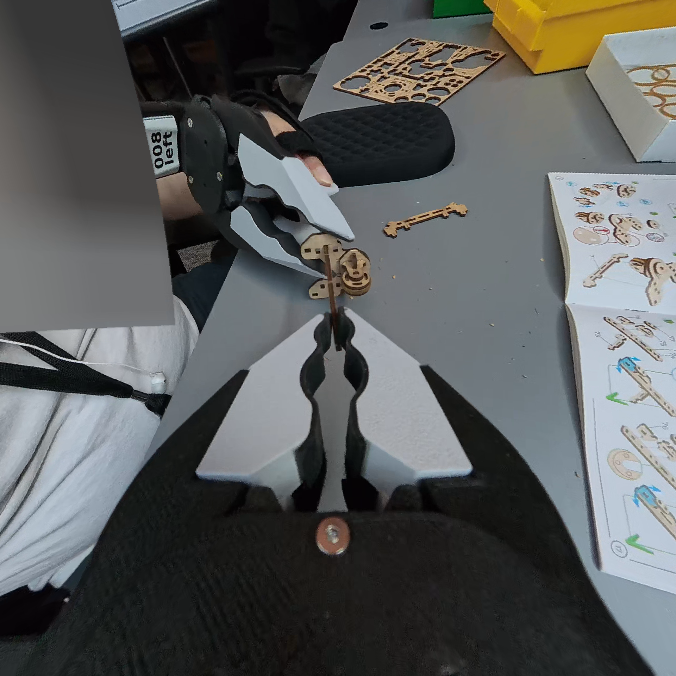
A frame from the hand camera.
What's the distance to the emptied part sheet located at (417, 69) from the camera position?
Its depth is about 40.9 cm.
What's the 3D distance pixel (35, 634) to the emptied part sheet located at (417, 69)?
roughly 76.6 cm
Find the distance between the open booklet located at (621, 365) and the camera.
Somewhere near 16.6 cm.
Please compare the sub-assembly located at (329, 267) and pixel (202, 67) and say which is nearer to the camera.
The sub-assembly located at (329, 267) is closer to the camera.
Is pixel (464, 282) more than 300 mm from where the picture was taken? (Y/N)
N.
